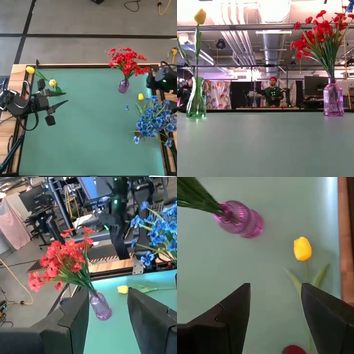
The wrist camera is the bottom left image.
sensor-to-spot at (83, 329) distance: 0.3ft.
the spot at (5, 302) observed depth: 9.5ft.
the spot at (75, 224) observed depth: 4.1ft.
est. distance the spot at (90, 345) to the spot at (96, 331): 0.2ft.
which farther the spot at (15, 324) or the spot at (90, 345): The spot at (15, 324).
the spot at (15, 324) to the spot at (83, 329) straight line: 8.4ft.
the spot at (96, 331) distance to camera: 1.9ft.
